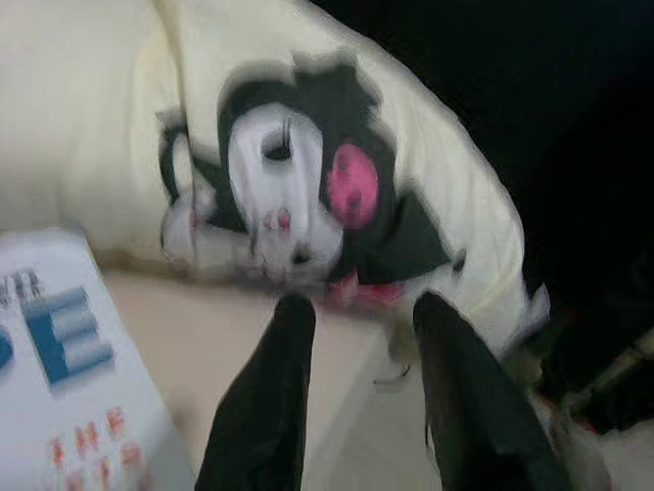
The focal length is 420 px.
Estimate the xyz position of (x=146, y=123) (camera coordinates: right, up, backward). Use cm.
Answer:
(-9.5, 6.4, -21.1)

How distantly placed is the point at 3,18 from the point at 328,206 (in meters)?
0.181

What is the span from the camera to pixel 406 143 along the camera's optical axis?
0.927 ft

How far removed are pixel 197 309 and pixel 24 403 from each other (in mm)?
99

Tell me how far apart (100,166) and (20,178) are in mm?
38

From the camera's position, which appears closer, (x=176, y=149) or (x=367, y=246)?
(x=176, y=149)

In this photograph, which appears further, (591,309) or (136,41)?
(591,309)

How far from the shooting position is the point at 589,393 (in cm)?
94.6

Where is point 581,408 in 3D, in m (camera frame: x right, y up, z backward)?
(0.578, -0.373, -0.947)

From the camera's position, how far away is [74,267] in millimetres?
236

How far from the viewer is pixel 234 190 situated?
0.222 meters

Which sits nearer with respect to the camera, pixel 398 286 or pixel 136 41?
pixel 136 41

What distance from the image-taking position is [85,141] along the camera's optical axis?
202 millimetres

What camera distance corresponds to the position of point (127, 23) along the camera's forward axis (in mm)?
224

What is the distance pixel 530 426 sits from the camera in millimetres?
66

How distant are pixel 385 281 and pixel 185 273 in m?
0.133

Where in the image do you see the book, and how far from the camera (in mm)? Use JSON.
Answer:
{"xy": [61, 380], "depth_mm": 201}

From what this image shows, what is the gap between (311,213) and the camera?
23.9cm
